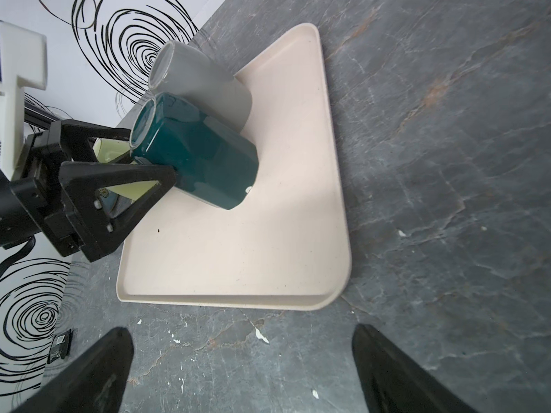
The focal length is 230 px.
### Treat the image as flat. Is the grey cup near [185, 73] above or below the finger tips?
above

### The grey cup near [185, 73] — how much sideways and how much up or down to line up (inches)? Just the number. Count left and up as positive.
+2.3, +3.7

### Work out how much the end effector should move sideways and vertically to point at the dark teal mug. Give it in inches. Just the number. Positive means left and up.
+2.1, +1.9

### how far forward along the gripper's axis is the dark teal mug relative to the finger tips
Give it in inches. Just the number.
5.4

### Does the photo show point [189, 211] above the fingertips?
yes

